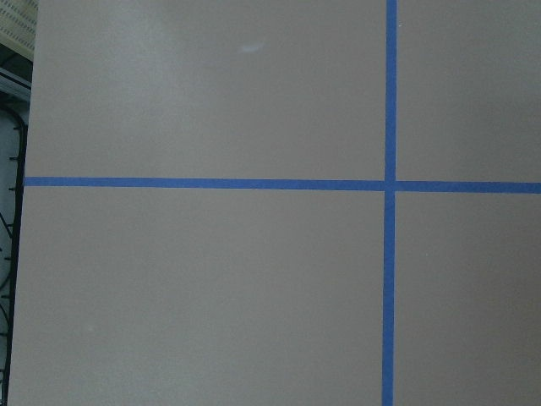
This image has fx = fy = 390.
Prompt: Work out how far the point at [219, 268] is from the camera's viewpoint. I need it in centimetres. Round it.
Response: 40 centimetres

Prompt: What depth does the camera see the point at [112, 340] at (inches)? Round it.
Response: 16 inches

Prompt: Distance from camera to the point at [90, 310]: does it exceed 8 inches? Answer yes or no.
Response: yes

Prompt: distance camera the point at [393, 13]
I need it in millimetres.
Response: 385 millimetres

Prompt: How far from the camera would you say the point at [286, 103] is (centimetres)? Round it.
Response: 40 centimetres

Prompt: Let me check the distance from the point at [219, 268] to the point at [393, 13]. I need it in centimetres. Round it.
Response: 31 centimetres

